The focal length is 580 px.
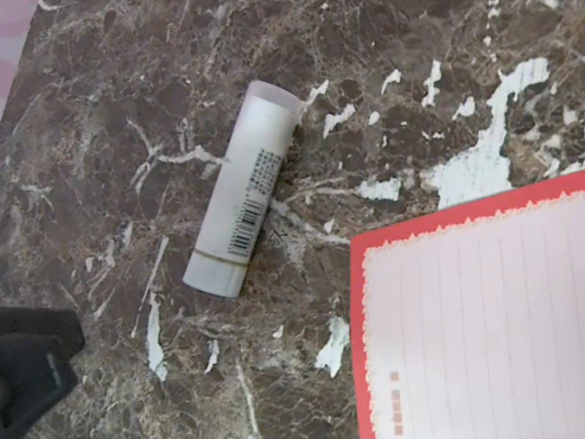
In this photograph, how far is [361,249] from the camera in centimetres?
25.9

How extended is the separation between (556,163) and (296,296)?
0.137 m

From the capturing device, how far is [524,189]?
207 mm

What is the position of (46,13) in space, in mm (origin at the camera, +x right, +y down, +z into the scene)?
(-183, -156, 579)

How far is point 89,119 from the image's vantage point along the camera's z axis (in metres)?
0.478

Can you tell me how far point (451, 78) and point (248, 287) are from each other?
140 mm

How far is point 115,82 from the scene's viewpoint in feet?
1.522

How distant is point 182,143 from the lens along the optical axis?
387mm

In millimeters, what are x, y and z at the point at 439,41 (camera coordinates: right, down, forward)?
(65, -75, 257)

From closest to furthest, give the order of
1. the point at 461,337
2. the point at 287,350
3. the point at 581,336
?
the point at 581,336, the point at 461,337, the point at 287,350

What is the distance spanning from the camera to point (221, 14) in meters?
0.391

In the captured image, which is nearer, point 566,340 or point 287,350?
point 566,340

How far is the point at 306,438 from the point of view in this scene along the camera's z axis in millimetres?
262

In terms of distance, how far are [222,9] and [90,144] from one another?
13.7cm

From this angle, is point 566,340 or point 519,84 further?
point 519,84

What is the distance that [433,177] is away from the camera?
0.796 ft

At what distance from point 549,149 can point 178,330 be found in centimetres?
22.2

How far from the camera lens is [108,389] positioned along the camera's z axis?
37.9cm

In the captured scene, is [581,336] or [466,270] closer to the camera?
[581,336]

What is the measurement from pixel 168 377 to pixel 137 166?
5.28 inches

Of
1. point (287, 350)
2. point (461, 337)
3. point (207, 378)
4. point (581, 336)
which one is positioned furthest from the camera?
point (207, 378)

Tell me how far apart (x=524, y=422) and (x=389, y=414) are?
0.195ft

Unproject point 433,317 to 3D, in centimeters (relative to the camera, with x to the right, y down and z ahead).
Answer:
(5.5, 3.6, 22.4)
